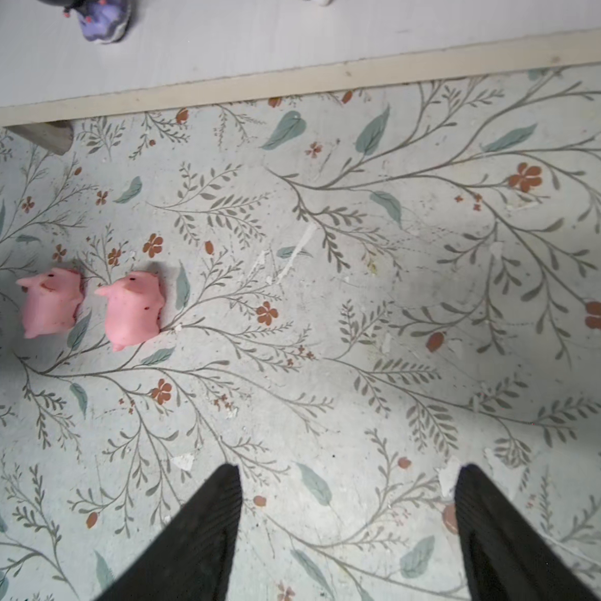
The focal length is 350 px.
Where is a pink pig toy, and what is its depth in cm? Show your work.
Position in the image: (136, 299)
Opposite edges: (122, 279), (144, 341)
Apparent size = √((144 − 122)² + (341 − 279)²) = 66 px
Physical size ≈ 3.9 cm
Depth = focal length × physical size / apparent size = 350 × 3.9 / 66 = 20.7 cm
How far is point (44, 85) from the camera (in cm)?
20.5
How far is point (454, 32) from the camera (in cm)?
13.5
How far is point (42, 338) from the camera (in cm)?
26.5
